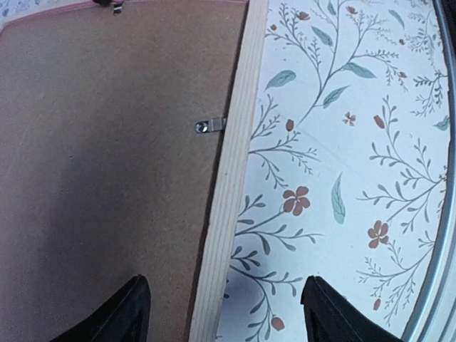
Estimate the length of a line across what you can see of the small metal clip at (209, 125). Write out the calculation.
True span ≈ 1.9 cm
Endpoints: (195, 127), (225, 123)
Apparent span = √((225 - 195)² + (127 - 123)²) = 30 px
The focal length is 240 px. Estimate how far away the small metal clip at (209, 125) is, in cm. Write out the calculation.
Depth = focal length · true span / apparent span = 240 · 1.9 / 30 = 15.2 cm
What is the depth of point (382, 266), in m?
0.13
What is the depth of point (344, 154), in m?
0.15
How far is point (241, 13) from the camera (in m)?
0.17
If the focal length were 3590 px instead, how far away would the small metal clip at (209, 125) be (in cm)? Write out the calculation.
Depth = focal length · true span / apparent span = 3590 · 1.9 / 30 = 227.4 cm
